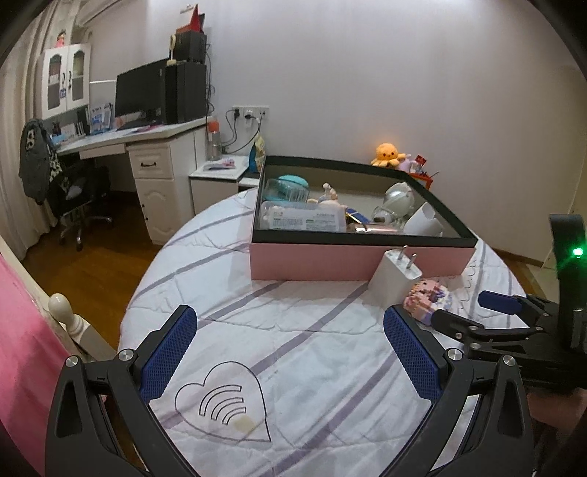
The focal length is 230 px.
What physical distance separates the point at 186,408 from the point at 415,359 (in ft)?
0.46

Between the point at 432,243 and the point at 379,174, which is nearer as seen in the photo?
the point at 432,243

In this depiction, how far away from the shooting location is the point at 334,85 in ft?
3.55

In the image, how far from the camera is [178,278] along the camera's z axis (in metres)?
0.20

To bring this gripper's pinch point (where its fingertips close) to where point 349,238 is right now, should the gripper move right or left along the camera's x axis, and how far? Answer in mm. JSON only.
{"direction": "right", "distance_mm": 55}

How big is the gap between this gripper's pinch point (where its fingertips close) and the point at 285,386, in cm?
6.5

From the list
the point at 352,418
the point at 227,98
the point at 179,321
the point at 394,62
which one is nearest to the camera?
the point at 179,321

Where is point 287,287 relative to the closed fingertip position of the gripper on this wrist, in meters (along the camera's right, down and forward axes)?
(-0.001, 0.008, 0.082)

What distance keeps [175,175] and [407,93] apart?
1.42 m

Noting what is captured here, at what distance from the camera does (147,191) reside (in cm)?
105.3

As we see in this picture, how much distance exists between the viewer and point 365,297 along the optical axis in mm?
208

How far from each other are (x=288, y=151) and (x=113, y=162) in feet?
5.26

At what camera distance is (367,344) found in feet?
0.54

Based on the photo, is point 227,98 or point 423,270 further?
point 227,98

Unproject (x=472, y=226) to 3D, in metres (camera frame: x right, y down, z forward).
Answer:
(1.545, -0.126, 1.422)

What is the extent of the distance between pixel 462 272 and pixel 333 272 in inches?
7.95

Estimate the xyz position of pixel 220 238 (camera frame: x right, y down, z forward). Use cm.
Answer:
(-8.0, -0.4, 26.3)

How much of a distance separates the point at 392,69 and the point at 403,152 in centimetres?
55.5

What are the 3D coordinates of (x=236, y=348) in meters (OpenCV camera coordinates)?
(-0.039, 0.081, 0.155)

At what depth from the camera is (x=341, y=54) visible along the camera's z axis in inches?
37.52

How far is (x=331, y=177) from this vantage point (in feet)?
1.27

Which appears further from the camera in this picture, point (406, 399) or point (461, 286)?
point (461, 286)

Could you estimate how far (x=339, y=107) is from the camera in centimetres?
116.0

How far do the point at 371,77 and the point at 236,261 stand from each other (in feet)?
4.50

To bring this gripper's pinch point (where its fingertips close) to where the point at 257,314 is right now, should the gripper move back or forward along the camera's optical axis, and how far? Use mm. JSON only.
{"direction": "forward", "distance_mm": 53}

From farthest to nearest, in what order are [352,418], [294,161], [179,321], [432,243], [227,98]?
[227,98]
[294,161]
[432,243]
[352,418]
[179,321]

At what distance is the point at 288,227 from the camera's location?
219mm
